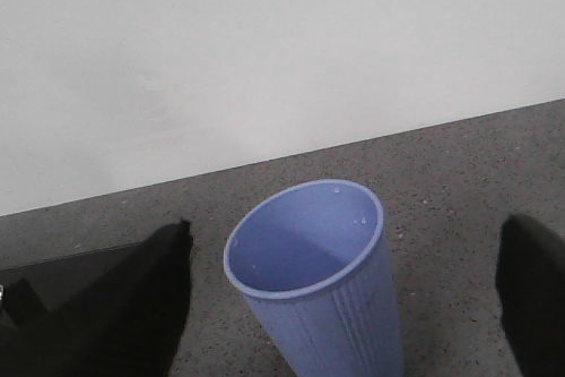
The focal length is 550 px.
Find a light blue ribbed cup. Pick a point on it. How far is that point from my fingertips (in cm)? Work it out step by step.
Where the fingertips would meet: pixel (350, 258), depth ≈ 11.7 cm
Light blue ribbed cup: pixel (321, 300), depth ≈ 24.9 cm
Ahead = object depth - fingertip depth = 24.9 - 11.7 = 13.2 cm
Right of the fingertips ≈ -1.2 cm
Down from the fingertips ≈ 5.4 cm
Distance = sqrt(ahead^2 + right^2 + down^2) = sqrt(13.2^2 + (-1.2)^2 + 5.4^2) = 14.3 cm
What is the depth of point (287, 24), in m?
0.499
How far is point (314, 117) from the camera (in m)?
0.550
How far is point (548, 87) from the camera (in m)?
0.528
